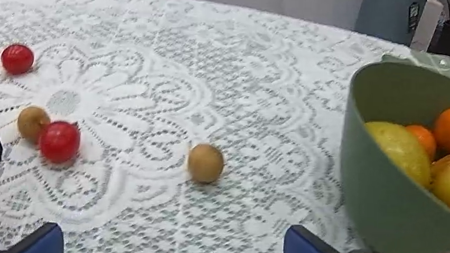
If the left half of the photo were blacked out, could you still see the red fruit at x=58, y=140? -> no
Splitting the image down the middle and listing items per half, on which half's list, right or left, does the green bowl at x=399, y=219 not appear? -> left
